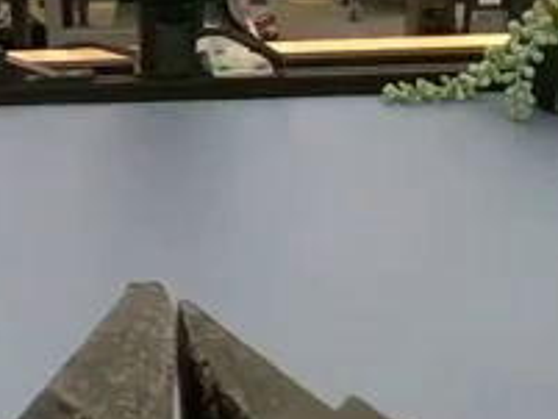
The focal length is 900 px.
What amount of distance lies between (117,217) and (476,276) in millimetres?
198

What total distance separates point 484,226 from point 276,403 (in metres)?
0.479

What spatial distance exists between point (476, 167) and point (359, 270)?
0.542 ft

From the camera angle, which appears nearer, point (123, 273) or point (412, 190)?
point (123, 273)

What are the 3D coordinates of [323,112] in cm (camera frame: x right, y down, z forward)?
(3.1, -7.5, 71.4)

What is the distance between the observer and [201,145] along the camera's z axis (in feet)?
2.103

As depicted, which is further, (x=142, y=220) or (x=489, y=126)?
(x=489, y=126)

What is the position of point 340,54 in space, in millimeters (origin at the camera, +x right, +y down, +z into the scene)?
(49, -135, 806)

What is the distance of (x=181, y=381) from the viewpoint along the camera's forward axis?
0.293ft

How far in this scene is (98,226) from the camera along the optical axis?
520 millimetres

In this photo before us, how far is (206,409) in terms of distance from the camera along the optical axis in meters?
0.086

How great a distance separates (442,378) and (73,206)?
244mm

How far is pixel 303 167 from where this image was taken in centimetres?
61.0

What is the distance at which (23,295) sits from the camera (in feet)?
1.465

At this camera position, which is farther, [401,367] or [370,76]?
[370,76]

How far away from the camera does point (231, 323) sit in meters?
0.435

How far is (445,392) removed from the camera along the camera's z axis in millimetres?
400

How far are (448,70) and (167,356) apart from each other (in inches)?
28.04

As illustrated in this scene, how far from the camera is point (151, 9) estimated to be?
720 mm

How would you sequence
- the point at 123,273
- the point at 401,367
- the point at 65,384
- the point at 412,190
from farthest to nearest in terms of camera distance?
the point at 412,190, the point at 123,273, the point at 401,367, the point at 65,384

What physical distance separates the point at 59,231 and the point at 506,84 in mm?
393

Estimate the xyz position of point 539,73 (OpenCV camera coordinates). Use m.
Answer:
(0.180, -0.098, 0.696)

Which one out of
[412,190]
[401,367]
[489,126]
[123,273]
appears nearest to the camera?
[401,367]
